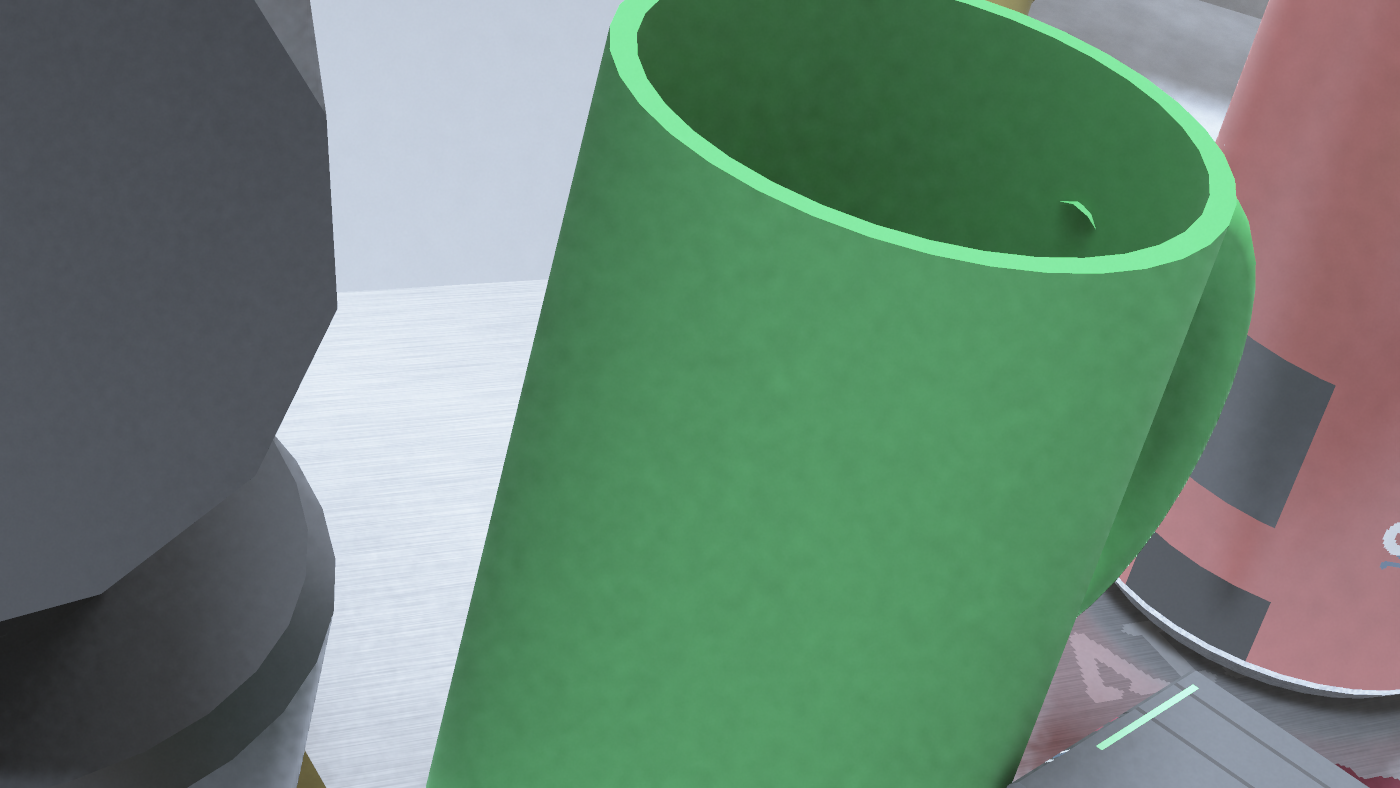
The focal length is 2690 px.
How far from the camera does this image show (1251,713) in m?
0.333

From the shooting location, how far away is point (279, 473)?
33.1cm

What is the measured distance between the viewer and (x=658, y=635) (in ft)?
0.949

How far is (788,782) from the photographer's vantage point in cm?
29.5

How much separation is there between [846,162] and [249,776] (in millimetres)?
103

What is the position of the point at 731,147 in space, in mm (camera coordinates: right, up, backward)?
(4, 30, -324)

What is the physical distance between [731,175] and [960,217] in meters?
0.071

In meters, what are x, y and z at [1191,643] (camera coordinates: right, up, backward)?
(0.075, -0.038, -0.408)

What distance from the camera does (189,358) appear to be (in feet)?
0.819

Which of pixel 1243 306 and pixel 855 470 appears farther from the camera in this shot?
pixel 1243 306

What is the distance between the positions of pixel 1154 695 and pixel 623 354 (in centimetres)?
9.2

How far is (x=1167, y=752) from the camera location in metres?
0.322

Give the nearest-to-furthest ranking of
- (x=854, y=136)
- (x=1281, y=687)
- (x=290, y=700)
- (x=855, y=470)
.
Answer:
(x=855, y=470) → (x=290, y=700) → (x=854, y=136) → (x=1281, y=687)

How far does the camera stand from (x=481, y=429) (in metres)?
0.416

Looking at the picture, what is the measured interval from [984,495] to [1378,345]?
4.65 inches

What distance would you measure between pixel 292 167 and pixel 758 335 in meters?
0.053

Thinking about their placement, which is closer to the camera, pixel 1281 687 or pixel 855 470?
pixel 855 470

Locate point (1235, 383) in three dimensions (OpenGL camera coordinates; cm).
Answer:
(7.8, 0.2, -38.9)

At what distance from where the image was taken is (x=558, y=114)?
2.067 metres

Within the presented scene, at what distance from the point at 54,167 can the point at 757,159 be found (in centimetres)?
11.1

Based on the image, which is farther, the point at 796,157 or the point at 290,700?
the point at 796,157

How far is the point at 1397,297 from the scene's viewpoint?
0.370m

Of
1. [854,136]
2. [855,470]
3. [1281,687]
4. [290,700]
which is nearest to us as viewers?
[855,470]
